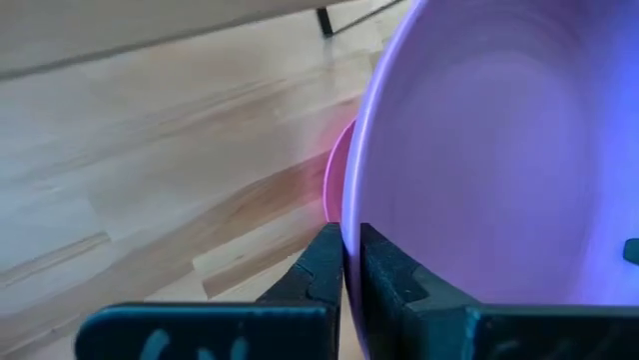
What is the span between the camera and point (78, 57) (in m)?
0.126

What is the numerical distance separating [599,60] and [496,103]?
65mm

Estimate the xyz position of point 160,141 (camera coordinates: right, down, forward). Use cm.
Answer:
(-13.7, -3.5, 27.3)

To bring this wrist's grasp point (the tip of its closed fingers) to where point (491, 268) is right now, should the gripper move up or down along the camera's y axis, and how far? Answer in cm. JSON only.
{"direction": "down", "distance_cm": 2.3}

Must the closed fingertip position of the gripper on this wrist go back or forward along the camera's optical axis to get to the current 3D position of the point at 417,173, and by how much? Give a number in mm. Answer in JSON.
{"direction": "forward", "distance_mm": 22}

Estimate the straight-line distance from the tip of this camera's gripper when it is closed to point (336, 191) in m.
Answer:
0.239

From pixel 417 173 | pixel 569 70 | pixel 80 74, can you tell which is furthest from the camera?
pixel 80 74

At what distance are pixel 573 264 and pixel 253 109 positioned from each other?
0.873 feet

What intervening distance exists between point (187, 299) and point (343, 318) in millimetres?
182

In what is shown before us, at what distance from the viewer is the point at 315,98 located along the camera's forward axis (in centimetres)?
33.3

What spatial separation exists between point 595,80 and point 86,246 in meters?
0.358

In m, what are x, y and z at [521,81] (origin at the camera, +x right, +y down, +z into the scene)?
(0.093, -0.047, 0.149)

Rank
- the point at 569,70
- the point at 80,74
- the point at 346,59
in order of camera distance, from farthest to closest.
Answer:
1. the point at 346,59
2. the point at 80,74
3. the point at 569,70

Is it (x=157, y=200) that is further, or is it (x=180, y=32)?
(x=157, y=200)

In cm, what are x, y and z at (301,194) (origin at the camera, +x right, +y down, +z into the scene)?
(-2.2, 1.2, 34.0)

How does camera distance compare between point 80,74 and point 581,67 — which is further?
point 80,74

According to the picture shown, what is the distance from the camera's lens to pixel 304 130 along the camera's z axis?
0.332 metres

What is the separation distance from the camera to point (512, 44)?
0.139m

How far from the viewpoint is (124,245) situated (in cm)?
27.0

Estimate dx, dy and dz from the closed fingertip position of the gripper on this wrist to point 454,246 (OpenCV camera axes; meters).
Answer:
(0.051, 0.010, 0.038)

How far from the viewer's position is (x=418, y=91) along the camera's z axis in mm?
122

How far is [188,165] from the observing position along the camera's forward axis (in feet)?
0.937

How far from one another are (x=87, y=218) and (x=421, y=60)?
0.896 feet

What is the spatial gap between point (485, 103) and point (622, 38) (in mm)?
79

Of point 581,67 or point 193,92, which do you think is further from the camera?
point 193,92

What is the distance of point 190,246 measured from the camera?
11.61 inches

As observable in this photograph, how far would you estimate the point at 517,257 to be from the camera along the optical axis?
0.163 metres
